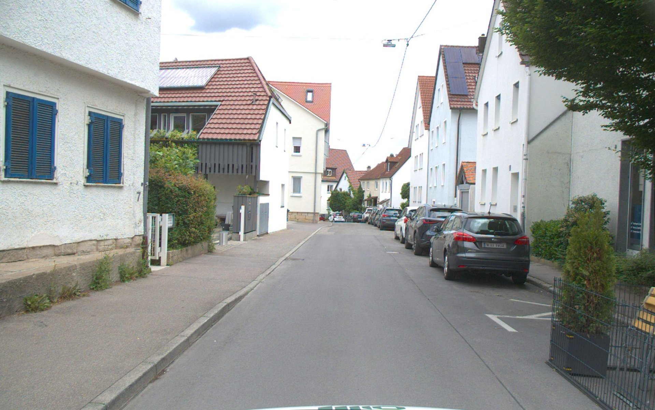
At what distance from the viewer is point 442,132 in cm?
3822

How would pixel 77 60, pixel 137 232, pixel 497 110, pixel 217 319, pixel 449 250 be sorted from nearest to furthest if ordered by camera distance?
pixel 217 319 < pixel 77 60 < pixel 137 232 < pixel 449 250 < pixel 497 110

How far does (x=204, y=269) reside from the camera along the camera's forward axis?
38.9 feet

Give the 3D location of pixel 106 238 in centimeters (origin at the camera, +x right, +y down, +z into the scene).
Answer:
(-372, 58, 907)

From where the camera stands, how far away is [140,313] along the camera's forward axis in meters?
6.74

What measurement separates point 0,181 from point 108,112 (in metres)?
2.45

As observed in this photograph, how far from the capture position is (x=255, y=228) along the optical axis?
2200 cm

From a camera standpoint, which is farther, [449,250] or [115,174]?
[449,250]

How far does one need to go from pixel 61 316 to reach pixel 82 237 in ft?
7.52

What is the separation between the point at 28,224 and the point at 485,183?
686 inches

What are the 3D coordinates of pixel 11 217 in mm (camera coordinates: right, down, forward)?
(-4156, 198, 7114)

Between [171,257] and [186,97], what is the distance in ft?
52.1

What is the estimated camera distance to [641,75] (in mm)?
8089

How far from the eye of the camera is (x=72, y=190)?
8220 millimetres

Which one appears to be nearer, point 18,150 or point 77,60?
point 18,150

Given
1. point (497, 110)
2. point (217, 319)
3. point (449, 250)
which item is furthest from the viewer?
point (497, 110)

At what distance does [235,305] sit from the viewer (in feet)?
26.3

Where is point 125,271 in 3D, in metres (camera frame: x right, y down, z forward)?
(-3.45, 1.10, 9.14)

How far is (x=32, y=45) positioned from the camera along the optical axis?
7104 millimetres

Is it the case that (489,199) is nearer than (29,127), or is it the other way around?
(29,127)

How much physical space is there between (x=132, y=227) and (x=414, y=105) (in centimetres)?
4439

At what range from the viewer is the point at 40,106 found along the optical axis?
7.57m

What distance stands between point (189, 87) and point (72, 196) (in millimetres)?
19281
